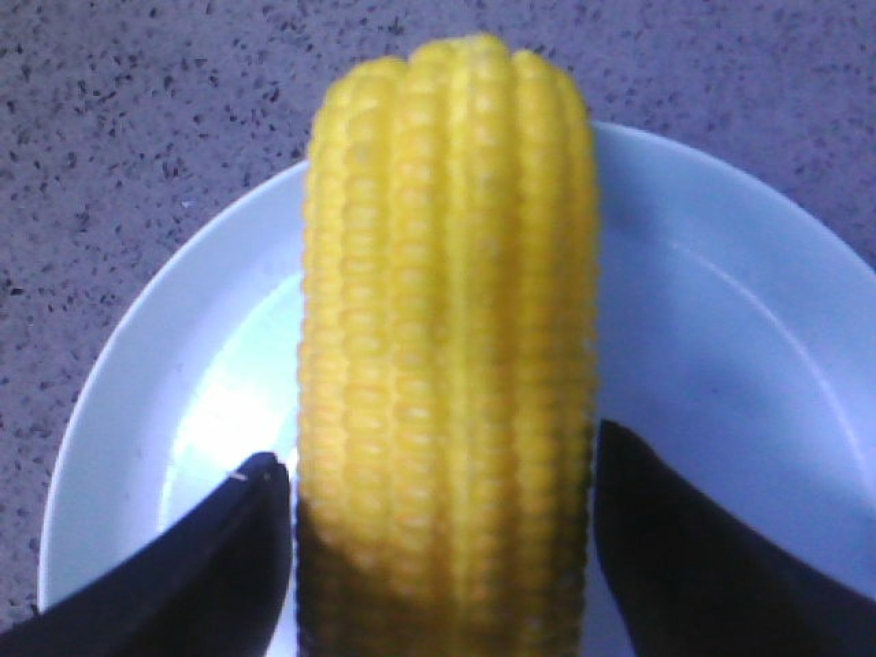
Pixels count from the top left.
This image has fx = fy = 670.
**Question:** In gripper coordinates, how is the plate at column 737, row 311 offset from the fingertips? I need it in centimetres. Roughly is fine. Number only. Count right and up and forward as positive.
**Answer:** 6, 2, 4

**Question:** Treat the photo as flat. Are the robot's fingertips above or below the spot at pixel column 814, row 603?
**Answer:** above

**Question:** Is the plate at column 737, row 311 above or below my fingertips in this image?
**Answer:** above

